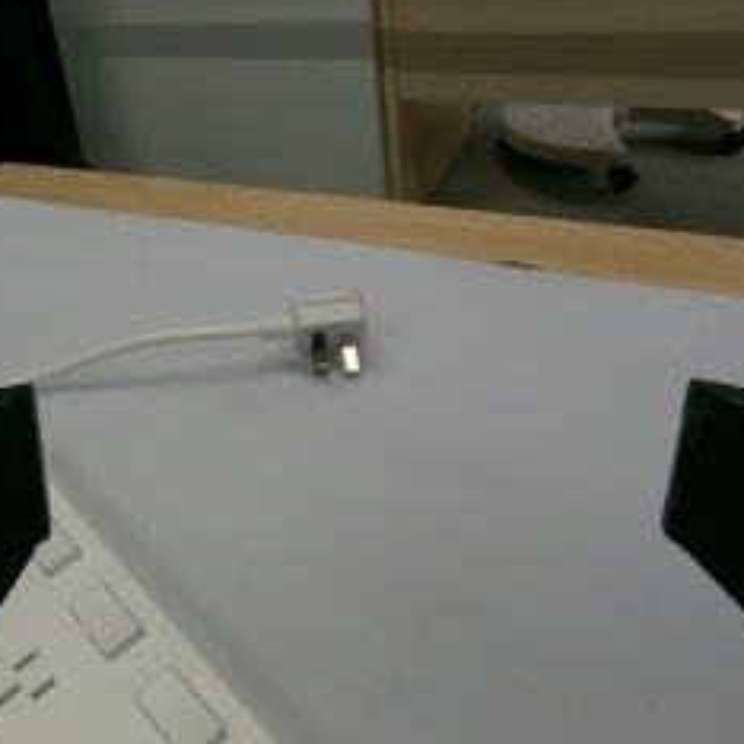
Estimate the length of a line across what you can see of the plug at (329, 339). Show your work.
Actual size ~ 3.9 cm
Opposite edges: (329, 294), (329, 370)
Apparent size = 370 - 294 = 76 px
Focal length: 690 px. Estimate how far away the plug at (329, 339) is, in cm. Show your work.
Depth = focal length * actual size / apparent size = 690 * 3.9 / 76 = 35.4 cm
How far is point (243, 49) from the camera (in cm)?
145.6
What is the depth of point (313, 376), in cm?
34.3
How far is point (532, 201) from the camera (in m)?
1.62
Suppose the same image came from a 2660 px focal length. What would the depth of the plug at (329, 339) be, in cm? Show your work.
Depth = focal length * actual size / apparent size = 2660 * 3.9 / 76 = 136.5 cm
